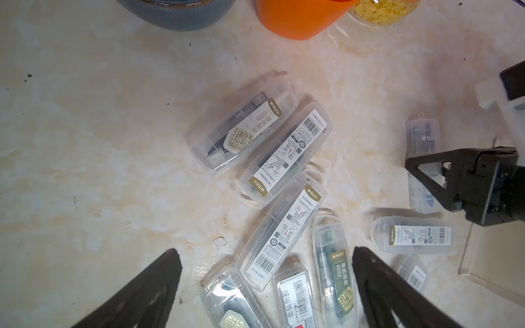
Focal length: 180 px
> What forward distance along the approach axis separates the fingertips from the barcode label at (310, 124)? Measure in millimeters. Number only.
143
> gripper to the orange cup: go left or go right?
right
> I'm trying to aim at the barcode label at (310, 124) — tell me the sideways and up/down shift. Measure in millimeters.
right 53, up 24
> to point at the blue bowl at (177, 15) how must the gripper move in left right and up down
Measure in millimeters.
left 69, up 116
> How far ahead along the tool axis is the orange cup from the TCP? Measure in millimeters. Number only.
161
> In the picture from the camera on the wrist, what's the up/down difference between the orange cup and the gripper's direction line? Measure in millimeters.
up 120
